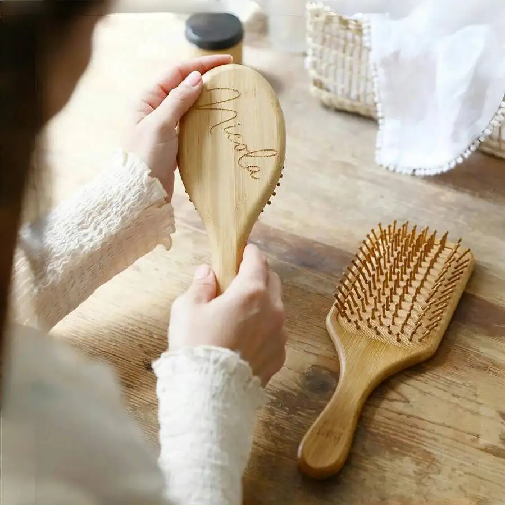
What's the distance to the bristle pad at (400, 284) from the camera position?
roughly 78.8 centimetres
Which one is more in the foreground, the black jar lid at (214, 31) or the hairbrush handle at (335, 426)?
the hairbrush handle
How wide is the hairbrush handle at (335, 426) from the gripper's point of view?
roughly 3.0 centimetres
